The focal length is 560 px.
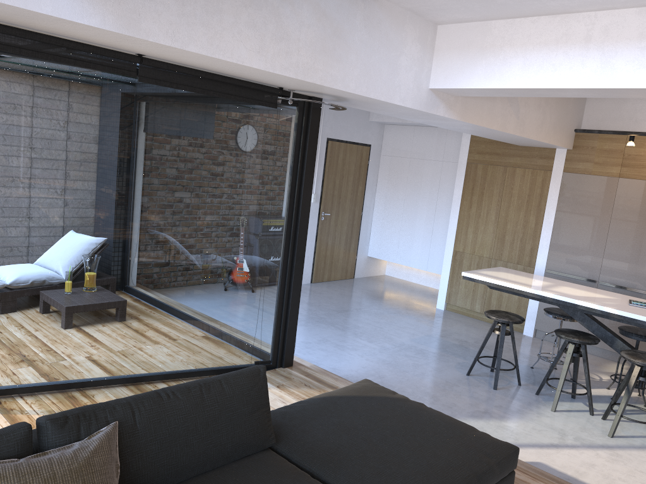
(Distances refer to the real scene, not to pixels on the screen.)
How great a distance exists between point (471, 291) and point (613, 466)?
11.9 feet

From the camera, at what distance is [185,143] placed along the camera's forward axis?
3.68 m

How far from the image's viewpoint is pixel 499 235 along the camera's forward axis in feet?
23.0

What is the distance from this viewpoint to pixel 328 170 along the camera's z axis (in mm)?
8083

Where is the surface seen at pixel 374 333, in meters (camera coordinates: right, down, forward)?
(0.57, 1.01, 6.16)

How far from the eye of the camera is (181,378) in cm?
394

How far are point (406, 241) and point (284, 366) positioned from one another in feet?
15.4

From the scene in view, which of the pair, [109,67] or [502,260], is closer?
[109,67]

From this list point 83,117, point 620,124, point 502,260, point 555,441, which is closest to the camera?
point 83,117

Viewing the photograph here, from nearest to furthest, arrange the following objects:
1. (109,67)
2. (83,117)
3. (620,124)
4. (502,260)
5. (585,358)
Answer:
(109,67) → (83,117) → (585,358) → (620,124) → (502,260)

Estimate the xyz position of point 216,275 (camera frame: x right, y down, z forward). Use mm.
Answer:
(-749, 237, 3950)

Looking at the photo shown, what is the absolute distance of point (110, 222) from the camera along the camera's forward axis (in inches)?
139

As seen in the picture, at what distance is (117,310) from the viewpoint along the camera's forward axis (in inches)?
144

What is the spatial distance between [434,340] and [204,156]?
11.7ft

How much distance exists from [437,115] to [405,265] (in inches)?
204

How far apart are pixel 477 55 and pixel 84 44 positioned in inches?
99.2

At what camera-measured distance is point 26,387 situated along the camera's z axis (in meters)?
3.44

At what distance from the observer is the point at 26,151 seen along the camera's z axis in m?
3.24

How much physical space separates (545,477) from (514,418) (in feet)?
3.45

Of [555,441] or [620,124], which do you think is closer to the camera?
[555,441]

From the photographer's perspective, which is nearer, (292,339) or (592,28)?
(592,28)

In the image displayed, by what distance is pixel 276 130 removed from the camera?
3.97 metres

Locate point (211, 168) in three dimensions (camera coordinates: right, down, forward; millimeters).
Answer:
(-751, -499, 3790)
